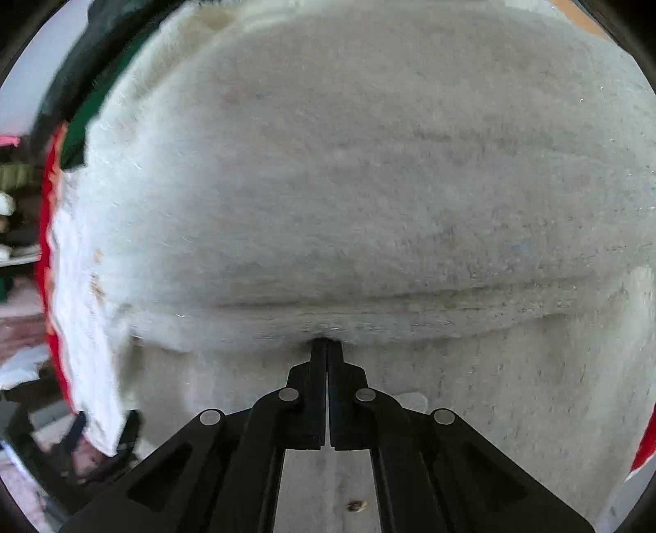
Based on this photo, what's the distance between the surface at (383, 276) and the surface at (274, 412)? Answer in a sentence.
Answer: The 3D distance between the surface at (383, 276) and the surface at (274, 412) comes to 3.1 inches.
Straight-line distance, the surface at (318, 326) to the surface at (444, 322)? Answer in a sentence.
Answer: A string stretched from the surface at (318, 326) to the surface at (444, 322) would measure 2.7 inches.
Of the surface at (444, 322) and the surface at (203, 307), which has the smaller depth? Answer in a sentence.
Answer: Of the surface at (444, 322) and the surface at (203, 307), nearest the camera position is the surface at (444, 322).
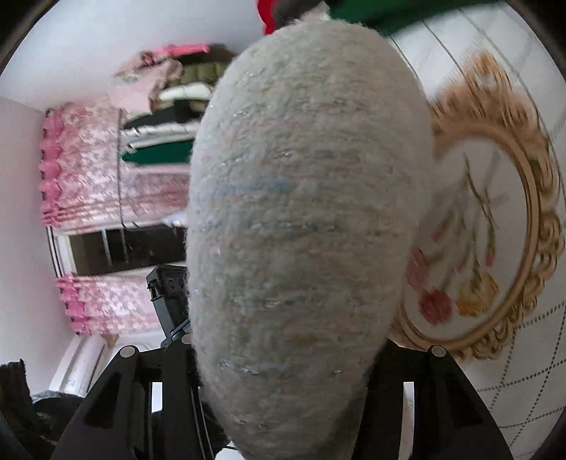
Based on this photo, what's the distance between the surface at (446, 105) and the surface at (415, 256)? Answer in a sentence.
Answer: The 3D distance between the surface at (446, 105) and the surface at (415, 256) comes to 6.5 inches.
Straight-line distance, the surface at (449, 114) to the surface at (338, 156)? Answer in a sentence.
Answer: A string stretched from the surface at (449, 114) to the surface at (338, 156) would measure 7.8 inches.
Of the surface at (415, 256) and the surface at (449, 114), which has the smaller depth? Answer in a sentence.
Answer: Of the surface at (415, 256) and the surface at (449, 114), nearest the camera position is the surface at (449, 114).
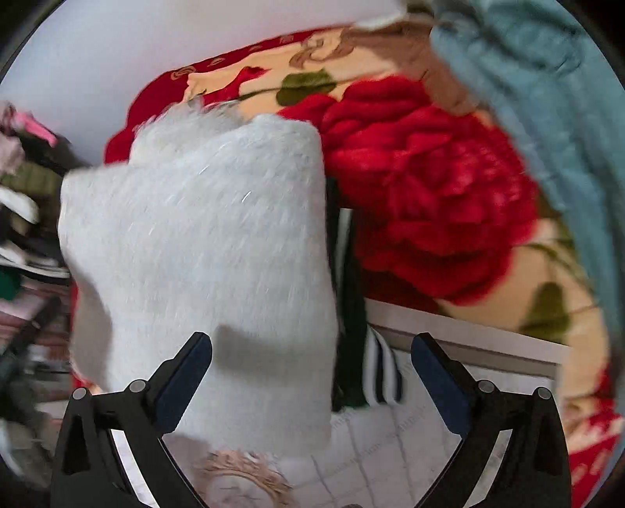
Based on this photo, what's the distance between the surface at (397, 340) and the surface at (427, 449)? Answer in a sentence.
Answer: The 3D distance between the surface at (397, 340) and the surface at (427, 449) comes to 7.8 inches.
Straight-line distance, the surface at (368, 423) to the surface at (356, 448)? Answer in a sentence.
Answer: A string stretched from the surface at (368, 423) to the surface at (356, 448) would measure 2.2 inches.
